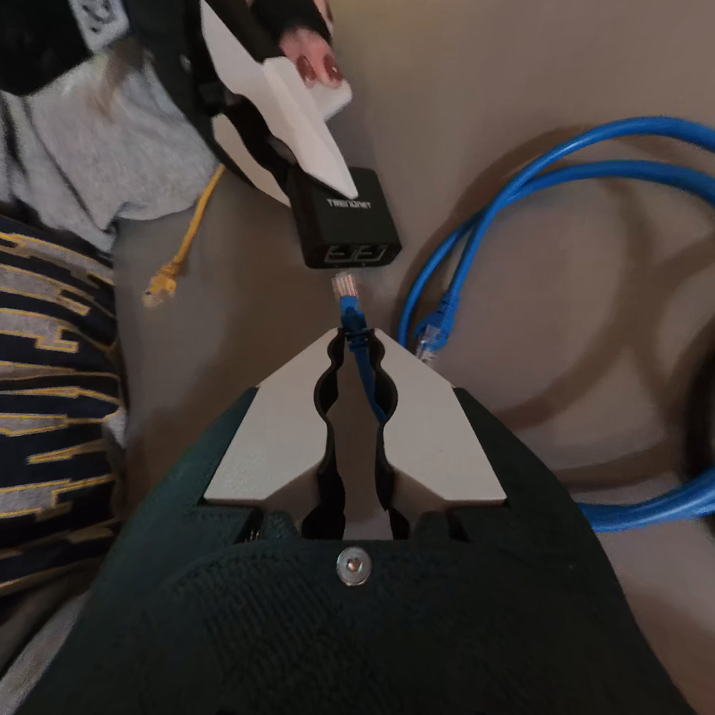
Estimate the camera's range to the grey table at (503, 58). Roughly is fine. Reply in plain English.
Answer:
The camera is 16 cm from the grey table at (503, 58).
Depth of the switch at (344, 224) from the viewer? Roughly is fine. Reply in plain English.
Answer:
15 cm, roughly.
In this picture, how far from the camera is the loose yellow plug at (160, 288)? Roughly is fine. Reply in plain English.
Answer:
That's 26 cm.
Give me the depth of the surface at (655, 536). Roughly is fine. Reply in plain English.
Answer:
It's 11 cm away.
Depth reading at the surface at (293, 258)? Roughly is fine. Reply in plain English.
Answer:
Around 21 cm.
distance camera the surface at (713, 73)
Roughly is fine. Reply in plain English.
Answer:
Depth: 13 cm.
